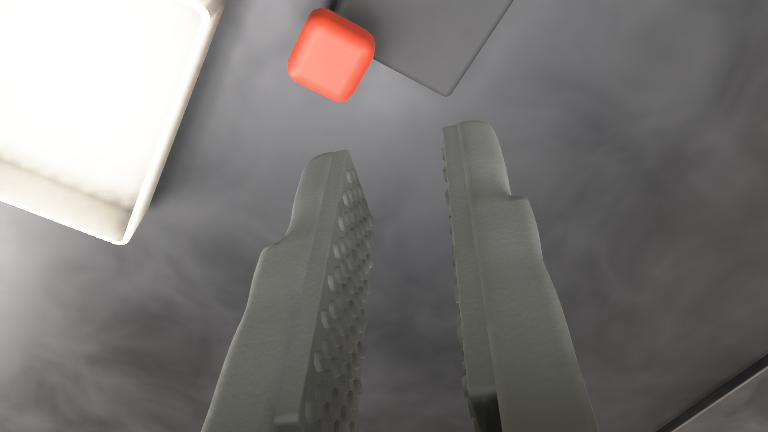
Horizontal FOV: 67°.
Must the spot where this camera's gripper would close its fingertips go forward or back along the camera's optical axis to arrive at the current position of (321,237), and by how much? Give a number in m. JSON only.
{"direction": "back", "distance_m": 0.043}

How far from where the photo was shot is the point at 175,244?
31.7 cm

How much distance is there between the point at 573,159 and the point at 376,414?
230 mm

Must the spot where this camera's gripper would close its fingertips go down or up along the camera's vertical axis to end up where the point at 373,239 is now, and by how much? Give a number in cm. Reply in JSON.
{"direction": "down", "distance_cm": 2.3}

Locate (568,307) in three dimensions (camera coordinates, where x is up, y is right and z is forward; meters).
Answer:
(-0.054, 0.109, 0.342)

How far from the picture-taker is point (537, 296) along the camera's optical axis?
7.6 centimetres

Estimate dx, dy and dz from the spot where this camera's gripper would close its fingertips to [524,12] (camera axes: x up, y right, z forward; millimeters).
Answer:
(67, 53, 96)

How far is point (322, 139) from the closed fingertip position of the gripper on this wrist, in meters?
0.14

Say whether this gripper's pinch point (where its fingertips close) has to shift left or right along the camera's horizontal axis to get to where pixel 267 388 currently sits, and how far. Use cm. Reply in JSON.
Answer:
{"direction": "left", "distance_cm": 2.1}

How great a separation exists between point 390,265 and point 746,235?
191mm

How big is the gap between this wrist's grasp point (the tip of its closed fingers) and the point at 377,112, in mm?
128

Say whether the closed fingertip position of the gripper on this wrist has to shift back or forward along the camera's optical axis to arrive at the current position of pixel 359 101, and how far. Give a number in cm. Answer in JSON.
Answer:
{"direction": "forward", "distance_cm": 12.1}

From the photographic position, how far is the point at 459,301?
0.265 feet

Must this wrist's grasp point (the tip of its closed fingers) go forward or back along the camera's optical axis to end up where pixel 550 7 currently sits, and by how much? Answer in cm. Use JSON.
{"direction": "forward", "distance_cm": 9.4}

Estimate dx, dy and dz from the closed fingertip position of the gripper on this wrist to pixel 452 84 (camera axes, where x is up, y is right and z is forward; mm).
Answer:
(39, 24, 102)

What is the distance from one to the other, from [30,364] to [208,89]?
246 millimetres

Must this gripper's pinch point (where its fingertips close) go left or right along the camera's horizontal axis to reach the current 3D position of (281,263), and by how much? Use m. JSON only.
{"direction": "left", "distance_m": 0.023}

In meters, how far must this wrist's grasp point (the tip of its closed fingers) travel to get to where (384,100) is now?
0.12

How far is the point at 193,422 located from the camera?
415 millimetres

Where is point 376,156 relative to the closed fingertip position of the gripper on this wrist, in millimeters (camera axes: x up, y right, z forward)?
(12, -9, 138)
